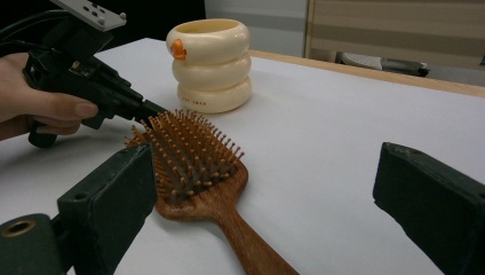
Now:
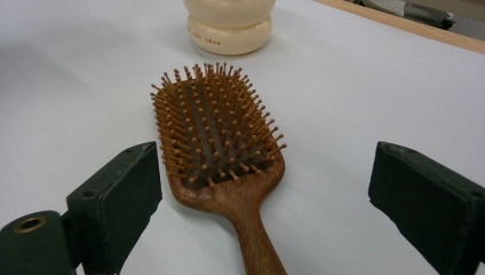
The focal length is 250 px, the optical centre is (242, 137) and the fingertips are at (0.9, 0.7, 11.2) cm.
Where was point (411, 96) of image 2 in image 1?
[385, 132]
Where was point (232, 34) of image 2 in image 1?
[216, 95]
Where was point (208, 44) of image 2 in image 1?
[196, 105]
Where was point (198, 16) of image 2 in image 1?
[186, 84]
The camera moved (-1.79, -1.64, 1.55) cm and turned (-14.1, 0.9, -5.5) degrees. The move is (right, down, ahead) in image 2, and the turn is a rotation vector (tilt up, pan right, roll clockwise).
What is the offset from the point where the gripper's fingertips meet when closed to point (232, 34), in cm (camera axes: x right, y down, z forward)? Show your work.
Same point in image 1: (216, 95)
Lens distortion: small
Without the rotation = (216, 95) rotated by (14.1, -0.9, 5.5) degrees = (217, 25)
Shift in x = 217 - 232 = -15 px
Pixels from centre = 217 - 242 = -25 px
Depth = (focal length × move right - pixels from centre × move ahead) / shift = (250 × (-1.79) - (-25) × 1.55) / (-15) = (-447.5 - (-38.75)) / (-15) = -408.75 / (-15) = 27.2 cm
Right of the camera = (x - centre x) × depth / focal length = (232 - 242) × 27.2 / 250 = -1.1 cm
Down from the camera = (y - centre y) × depth / focal length = (34 - 137) × 27.2 / 250 = -11.2 cm
From the fingertips = (right, down, depth) - fingertips = (-1.1, -11.2, 27.2) - (0.9, 0.7, 11.2) = (-2.0, -11.9, 16.0) cm
Between the fingers? no
